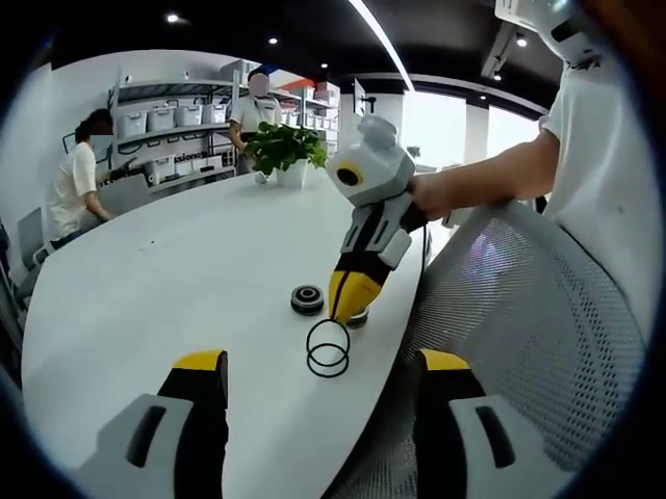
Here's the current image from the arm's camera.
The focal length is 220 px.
depth check: the spot at pixel (394,265) vs the spot at pixel (186,247), which is farther
=> spot at pixel (186,247)
depth check: the spot at pixel (225,84) vs the spot at pixel (503,220), which is farther
=> spot at pixel (225,84)
depth check: the spot at pixel (231,195) vs the spot at pixel (172,151), which is farther
=> spot at pixel (172,151)
Can you estimate how far the spot at pixel (394,265) is from the spot at pixel (503,220) in centimeters? Leave out the unit.
=> 18.9
